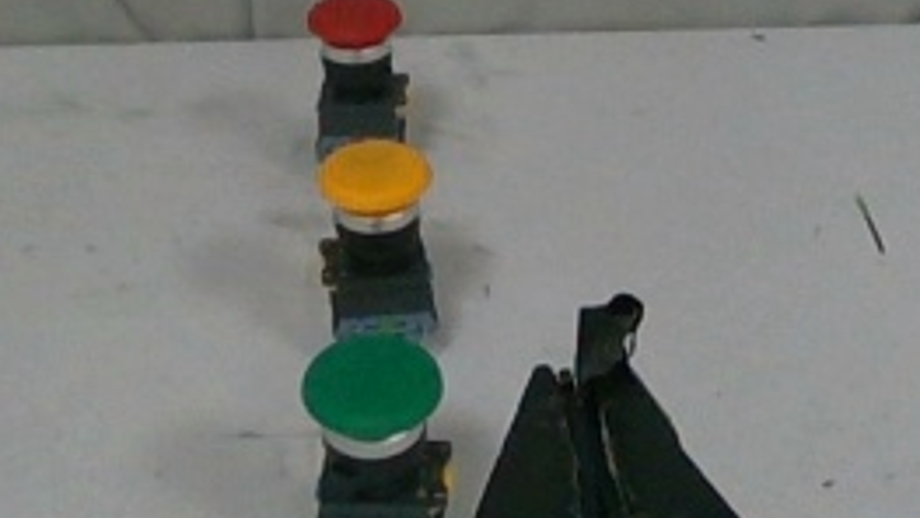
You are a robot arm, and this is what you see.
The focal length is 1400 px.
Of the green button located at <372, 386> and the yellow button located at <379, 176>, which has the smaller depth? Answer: The green button is nearer the lens.
